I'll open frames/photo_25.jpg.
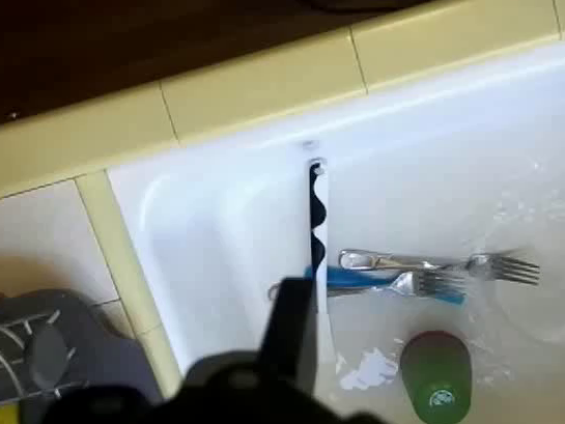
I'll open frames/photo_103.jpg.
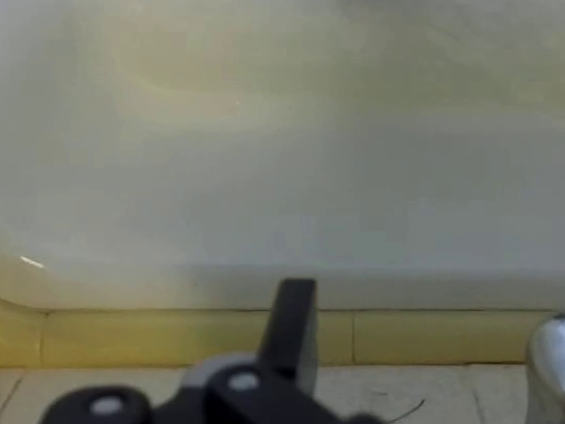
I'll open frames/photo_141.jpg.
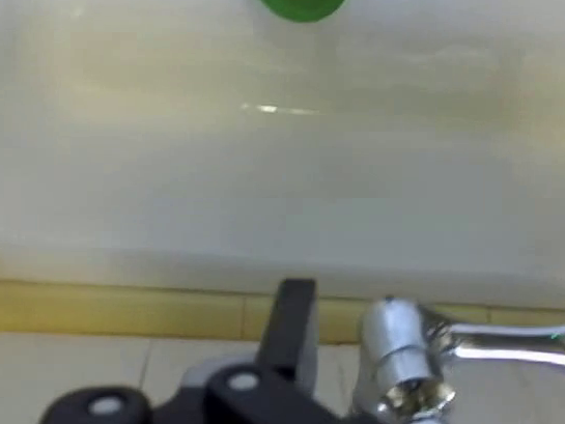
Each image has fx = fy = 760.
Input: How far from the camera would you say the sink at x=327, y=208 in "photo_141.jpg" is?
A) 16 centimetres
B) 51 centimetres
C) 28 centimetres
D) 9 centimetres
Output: B
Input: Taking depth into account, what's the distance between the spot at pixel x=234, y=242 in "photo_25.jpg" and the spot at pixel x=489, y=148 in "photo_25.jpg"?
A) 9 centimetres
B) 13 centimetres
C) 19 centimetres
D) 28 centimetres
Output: D
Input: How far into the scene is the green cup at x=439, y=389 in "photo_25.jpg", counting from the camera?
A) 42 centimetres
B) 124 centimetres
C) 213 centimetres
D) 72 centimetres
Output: D
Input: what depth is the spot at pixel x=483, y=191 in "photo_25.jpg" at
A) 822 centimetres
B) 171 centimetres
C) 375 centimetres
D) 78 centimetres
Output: D
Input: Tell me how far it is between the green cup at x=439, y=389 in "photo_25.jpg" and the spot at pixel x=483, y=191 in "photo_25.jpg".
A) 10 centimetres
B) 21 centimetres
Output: B
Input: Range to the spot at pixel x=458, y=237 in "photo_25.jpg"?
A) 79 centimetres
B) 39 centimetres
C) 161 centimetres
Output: A
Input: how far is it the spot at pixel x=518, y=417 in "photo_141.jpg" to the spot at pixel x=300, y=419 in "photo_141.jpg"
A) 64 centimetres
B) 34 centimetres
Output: B
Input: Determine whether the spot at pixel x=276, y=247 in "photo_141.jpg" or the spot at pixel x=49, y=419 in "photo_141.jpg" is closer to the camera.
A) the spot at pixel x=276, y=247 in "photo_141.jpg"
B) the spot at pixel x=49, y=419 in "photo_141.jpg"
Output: B
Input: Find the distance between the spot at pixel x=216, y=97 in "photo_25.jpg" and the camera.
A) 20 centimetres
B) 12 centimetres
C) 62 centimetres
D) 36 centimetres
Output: C
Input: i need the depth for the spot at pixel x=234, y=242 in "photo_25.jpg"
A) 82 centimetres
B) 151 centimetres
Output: A
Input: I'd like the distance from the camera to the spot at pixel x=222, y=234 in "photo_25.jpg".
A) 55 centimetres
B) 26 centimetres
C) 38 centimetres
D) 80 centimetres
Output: D
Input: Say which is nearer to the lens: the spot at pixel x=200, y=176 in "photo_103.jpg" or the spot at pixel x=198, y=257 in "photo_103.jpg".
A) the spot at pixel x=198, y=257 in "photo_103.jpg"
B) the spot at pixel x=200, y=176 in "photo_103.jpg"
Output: A
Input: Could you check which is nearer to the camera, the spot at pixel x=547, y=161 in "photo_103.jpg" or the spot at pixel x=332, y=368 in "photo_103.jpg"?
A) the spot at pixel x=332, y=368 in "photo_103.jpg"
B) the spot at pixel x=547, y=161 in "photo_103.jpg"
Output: A
